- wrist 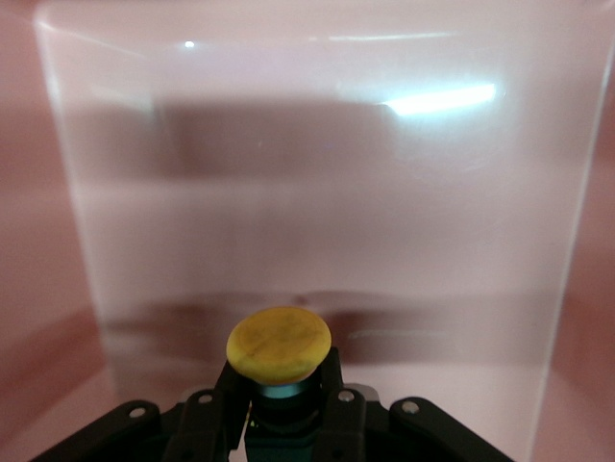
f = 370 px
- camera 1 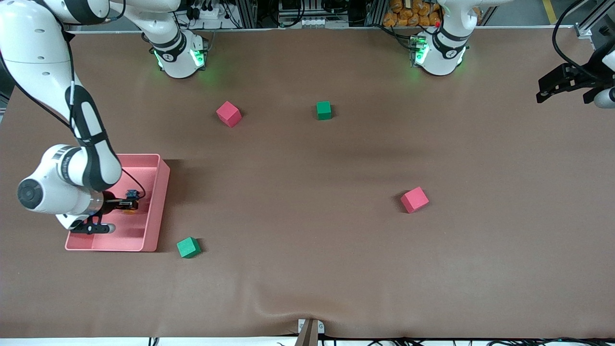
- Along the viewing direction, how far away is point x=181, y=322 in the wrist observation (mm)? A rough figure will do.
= 183
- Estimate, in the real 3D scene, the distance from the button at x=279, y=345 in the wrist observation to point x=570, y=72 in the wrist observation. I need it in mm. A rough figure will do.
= 144
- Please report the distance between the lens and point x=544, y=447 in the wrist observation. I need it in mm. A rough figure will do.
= 168
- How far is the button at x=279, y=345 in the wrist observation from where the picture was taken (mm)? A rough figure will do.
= 132
